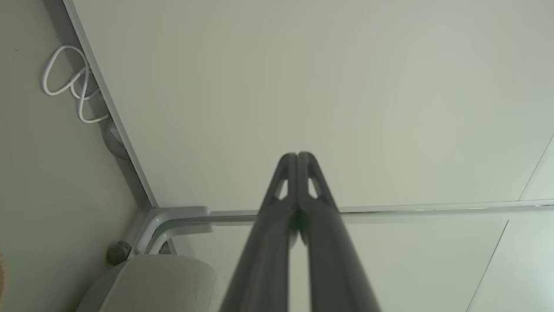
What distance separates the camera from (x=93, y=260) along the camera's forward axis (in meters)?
0.789

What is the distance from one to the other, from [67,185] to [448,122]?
0.955 meters

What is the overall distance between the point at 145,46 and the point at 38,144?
302mm

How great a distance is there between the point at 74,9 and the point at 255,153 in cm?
51.9

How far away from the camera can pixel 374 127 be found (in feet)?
2.431

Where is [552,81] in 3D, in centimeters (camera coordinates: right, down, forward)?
(68.1, -18.2, 62.0)

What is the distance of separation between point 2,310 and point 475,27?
3.581ft

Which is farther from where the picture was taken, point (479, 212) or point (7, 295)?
point (479, 212)

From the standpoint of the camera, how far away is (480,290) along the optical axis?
1.101 meters

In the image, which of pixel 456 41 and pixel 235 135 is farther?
pixel 235 135

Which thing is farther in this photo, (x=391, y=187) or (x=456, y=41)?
(x=391, y=187)

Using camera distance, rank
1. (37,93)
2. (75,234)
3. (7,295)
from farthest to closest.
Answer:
(75,234)
(37,93)
(7,295)

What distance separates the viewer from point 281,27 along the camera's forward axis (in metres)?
0.609

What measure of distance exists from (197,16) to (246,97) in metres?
0.206

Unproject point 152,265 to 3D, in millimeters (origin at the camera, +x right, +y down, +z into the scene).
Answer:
(-295, 261, 724)

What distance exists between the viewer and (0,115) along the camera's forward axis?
21.67 inches

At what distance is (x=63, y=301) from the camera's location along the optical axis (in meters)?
0.688

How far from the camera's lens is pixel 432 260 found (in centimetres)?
101.9

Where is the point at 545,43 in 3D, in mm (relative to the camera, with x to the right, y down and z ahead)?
(615, -257, 571)

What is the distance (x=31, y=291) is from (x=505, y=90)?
1144mm

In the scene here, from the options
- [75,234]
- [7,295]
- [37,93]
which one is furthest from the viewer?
[75,234]

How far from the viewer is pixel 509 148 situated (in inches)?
29.27

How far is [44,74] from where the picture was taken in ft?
2.097
